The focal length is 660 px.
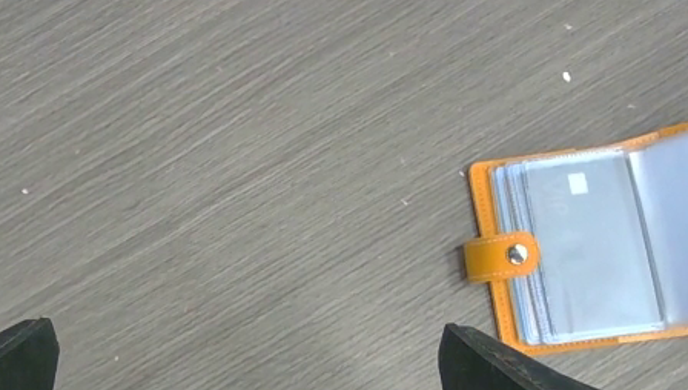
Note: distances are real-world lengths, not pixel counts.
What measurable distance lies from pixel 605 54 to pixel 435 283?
0.523 ft

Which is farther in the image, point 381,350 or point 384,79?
point 384,79

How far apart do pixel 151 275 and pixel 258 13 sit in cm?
16.2

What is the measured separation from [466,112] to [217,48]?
0.470 feet

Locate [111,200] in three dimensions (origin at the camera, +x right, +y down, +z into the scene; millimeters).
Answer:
(-128, 3, 354)

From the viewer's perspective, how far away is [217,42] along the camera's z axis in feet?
1.25

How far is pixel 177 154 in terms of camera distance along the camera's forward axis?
36.3 cm

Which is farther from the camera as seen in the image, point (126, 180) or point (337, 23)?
point (337, 23)

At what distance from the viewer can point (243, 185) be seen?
36.1 centimetres

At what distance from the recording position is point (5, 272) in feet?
1.12

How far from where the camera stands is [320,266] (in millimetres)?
352

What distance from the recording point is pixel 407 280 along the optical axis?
354 millimetres

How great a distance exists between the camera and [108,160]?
360mm

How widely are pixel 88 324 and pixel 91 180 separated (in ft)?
0.26

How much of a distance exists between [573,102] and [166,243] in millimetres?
234

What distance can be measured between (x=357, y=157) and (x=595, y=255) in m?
0.13

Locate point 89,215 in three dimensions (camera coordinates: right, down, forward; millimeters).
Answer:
(-140, 11, 351)

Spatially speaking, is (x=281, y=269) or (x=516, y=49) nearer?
(x=281, y=269)

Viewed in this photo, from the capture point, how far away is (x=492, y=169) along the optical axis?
0.36m

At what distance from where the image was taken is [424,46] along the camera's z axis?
38.7cm

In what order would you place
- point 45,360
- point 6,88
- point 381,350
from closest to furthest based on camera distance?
point 45,360 → point 381,350 → point 6,88

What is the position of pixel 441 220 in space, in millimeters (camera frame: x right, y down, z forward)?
(51, 14, 363)

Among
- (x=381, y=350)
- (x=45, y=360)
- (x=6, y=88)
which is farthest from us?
(x=6, y=88)
